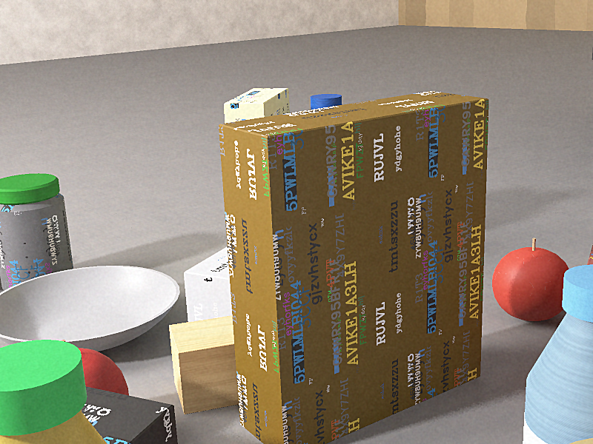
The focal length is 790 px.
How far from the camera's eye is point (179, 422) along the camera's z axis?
0.521m

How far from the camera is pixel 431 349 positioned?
0.526 metres

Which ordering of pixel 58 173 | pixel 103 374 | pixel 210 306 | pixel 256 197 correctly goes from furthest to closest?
pixel 58 173
pixel 210 306
pixel 103 374
pixel 256 197

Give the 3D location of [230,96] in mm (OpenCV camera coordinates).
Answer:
(-163, -309, 1940)

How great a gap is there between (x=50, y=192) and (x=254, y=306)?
0.338 metres

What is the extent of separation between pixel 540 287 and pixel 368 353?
192 millimetres

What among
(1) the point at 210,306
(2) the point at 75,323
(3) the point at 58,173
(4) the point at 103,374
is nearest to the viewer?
(4) the point at 103,374

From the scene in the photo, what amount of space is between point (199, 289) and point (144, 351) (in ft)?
0.248

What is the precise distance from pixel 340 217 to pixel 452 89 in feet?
4.994

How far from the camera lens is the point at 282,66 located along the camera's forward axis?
2517mm

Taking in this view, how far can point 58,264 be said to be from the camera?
0.741 m

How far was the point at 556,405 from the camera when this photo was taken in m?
0.309

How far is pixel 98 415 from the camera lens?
1.288 feet

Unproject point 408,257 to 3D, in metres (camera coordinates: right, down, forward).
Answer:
(0.070, 0.022, 0.494)

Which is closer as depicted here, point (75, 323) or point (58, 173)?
point (75, 323)

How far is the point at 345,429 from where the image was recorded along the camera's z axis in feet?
1.629

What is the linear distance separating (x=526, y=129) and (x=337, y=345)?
1.024 metres

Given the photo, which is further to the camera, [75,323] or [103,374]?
[75,323]

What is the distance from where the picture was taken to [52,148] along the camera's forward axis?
4.647 ft

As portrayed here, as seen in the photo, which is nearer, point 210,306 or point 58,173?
point 210,306

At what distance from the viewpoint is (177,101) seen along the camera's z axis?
190.6 centimetres

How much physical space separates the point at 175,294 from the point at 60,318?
110mm

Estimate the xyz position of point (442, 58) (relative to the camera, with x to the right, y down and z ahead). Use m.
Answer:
(0.474, -0.534, 2.569)
